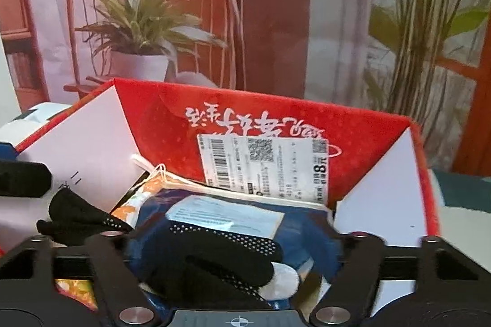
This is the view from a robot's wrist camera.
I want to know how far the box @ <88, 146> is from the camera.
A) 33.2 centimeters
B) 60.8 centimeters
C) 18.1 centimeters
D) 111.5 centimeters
A
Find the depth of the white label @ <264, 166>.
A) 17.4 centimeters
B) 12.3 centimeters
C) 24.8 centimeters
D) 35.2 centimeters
D
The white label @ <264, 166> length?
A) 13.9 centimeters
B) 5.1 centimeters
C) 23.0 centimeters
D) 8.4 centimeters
A
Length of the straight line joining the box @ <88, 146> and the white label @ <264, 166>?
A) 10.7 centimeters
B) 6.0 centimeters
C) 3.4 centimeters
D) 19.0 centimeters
D
